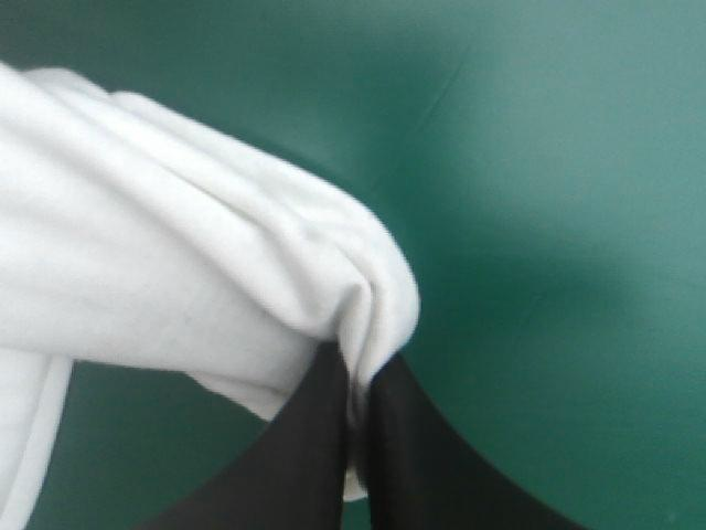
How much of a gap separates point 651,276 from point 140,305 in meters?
0.104

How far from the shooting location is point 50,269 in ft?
0.354

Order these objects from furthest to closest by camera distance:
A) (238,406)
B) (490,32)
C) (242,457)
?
(238,406) → (490,32) → (242,457)

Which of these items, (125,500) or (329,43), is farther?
(125,500)

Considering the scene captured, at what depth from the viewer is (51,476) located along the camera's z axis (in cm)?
13.8

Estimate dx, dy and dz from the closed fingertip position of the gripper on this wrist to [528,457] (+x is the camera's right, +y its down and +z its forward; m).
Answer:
(0.039, 0.018, 0.004)

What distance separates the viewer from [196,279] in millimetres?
111

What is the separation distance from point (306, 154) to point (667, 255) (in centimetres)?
7.4

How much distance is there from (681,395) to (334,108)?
0.096m

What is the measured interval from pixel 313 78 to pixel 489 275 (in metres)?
0.053

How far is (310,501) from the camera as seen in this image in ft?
0.212

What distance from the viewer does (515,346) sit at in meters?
0.118

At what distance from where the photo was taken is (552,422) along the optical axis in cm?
12.3

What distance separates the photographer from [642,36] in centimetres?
9.7

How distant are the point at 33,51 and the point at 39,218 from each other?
32 mm

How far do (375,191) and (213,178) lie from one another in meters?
0.032

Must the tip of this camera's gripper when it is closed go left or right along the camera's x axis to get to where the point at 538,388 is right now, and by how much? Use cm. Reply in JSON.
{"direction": "right", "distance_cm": 4.0}

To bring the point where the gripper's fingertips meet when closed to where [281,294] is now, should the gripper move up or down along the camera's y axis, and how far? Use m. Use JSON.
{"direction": "up", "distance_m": 0.021}

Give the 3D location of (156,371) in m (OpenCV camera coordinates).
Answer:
(-0.045, 0.031, 0.127)

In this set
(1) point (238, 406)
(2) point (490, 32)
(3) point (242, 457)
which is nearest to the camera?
(3) point (242, 457)

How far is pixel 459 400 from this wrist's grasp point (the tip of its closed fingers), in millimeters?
23

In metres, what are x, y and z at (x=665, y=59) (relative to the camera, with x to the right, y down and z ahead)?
(0.056, -0.032, 0.098)

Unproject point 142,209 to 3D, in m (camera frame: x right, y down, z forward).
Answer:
(-0.040, -0.006, 0.104)

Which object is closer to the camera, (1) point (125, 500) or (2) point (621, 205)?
(2) point (621, 205)

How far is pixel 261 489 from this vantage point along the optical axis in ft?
0.220

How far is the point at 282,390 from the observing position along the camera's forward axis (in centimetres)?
12.0
